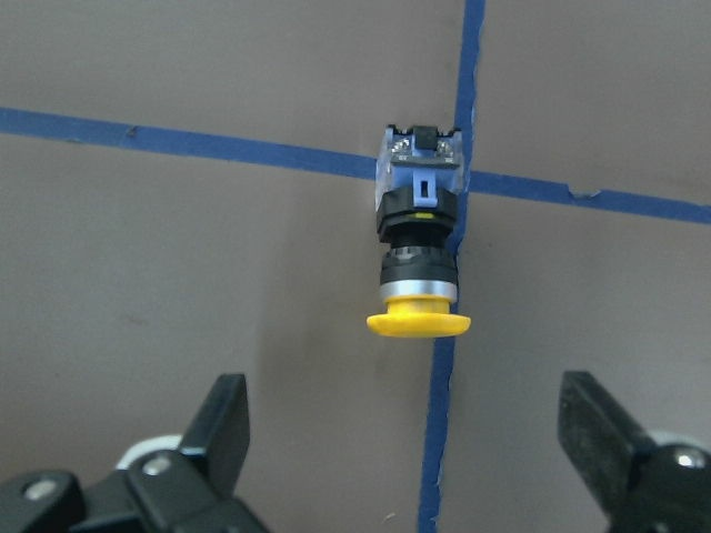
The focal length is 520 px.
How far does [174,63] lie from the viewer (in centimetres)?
21.2

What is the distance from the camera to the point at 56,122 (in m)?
0.202

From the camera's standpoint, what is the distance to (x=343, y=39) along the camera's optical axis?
8.87 inches

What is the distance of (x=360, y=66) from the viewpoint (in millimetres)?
226

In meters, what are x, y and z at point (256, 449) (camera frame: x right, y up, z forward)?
(-0.044, -0.075, 0.211)

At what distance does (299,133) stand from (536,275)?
0.123 m

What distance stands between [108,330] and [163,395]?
0.110ft

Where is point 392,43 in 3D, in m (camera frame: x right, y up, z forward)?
(0.012, 0.098, 0.229)

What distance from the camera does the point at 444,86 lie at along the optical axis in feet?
0.765

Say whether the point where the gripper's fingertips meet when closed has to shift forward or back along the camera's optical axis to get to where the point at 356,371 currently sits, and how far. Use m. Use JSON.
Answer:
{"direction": "forward", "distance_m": 0.061}

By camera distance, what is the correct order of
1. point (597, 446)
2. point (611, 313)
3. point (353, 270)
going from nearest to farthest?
1. point (597, 446)
2. point (353, 270)
3. point (611, 313)

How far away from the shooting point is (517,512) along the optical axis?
0.231 metres

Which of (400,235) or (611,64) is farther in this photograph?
(611,64)

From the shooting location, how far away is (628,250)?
0.810 ft

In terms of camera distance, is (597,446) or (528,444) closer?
(597,446)

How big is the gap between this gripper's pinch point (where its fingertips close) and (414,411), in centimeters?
7.0

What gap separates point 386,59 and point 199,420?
17.3 cm

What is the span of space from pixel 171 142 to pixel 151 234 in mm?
38

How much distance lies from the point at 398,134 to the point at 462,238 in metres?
0.059

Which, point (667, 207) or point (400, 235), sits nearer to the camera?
point (400, 235)

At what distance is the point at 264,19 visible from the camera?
219 millimetres

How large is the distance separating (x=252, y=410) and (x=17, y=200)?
0.122 meters

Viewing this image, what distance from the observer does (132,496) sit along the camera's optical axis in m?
0.094

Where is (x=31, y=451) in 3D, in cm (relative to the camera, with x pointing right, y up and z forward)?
(-12.6, -7.1, 19.6)

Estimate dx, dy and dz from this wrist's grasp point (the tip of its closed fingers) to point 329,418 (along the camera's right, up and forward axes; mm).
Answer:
(-26, -25, 58)

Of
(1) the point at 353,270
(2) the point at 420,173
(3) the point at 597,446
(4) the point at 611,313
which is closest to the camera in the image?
(3) the point at 597,446

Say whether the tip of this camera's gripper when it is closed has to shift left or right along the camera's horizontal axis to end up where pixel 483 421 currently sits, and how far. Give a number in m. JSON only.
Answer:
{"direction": "right", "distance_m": 0.041}
